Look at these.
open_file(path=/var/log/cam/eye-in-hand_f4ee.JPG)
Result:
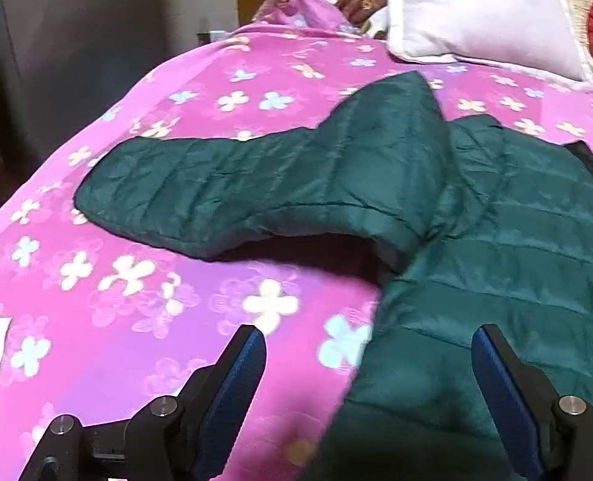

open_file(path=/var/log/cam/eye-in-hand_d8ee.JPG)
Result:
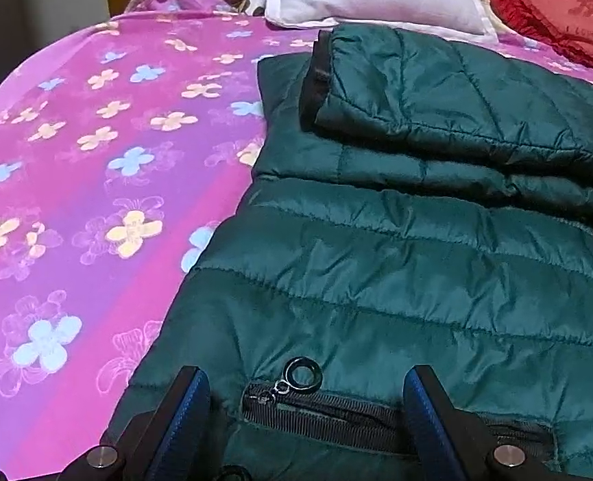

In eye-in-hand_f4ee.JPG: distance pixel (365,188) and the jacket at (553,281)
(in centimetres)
around 13.6 cm
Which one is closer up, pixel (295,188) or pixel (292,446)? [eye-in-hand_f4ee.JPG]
pixel (292,446)
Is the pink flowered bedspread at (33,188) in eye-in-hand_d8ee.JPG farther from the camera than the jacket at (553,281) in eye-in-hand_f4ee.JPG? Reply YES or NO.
YES
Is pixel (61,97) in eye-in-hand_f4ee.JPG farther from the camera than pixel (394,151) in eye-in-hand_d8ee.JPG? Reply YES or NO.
YES
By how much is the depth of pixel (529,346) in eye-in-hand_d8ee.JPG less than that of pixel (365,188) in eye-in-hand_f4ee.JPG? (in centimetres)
5.0 cm
